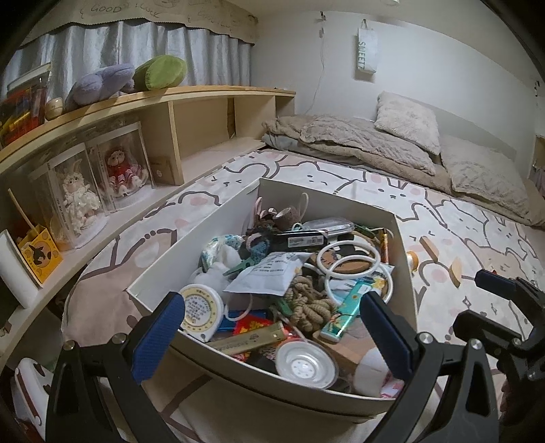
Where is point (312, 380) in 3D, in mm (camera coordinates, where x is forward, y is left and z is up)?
(133, -34, -116)

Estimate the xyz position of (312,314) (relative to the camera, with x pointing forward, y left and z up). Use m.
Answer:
(0.184, -0.040, -0.076)

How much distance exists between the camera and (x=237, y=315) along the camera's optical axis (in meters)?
0.196

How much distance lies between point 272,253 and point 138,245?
285 mm

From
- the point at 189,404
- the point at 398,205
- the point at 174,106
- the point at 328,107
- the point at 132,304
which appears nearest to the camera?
the point at 189,404

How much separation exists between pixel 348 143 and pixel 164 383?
0.985m

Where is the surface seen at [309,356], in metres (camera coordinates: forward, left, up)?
(0.158, -0.034, -0.107)

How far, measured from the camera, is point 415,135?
2.565 ft

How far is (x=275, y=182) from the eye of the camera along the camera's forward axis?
37.8 centimetres

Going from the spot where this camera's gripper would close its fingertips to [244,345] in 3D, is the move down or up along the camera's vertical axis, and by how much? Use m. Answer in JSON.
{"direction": "down", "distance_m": 0.065}

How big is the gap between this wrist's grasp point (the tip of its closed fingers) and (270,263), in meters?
0.085

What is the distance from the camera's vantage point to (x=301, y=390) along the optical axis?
4.47 inches

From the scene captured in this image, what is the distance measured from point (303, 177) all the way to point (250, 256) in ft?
1.700

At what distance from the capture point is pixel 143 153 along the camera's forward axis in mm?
468

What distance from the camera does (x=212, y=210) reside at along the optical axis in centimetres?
48.1

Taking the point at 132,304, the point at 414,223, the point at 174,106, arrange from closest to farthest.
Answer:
the point at 132,304, the point at 414,223, the point at 174,106

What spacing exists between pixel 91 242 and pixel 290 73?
140.3 centimetres

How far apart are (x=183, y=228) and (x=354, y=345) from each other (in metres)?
0.372

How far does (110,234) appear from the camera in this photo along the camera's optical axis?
0.366m

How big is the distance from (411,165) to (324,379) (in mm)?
959

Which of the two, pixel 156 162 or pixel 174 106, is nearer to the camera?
pixel 156 162

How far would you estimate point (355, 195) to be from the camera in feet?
2.031

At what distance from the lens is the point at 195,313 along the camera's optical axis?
18.3cm

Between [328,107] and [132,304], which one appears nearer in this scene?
[132,304]

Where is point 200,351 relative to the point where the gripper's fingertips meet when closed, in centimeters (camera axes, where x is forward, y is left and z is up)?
(0.9, 5.5, -5.8)

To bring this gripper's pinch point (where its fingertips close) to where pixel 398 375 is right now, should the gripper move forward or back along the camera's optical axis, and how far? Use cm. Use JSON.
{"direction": "back", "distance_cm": 7.2}
